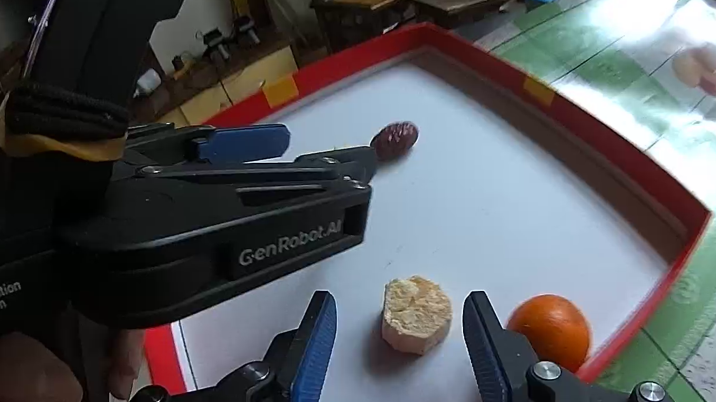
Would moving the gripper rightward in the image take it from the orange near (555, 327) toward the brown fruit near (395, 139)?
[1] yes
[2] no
2
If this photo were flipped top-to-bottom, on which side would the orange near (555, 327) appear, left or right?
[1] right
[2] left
1
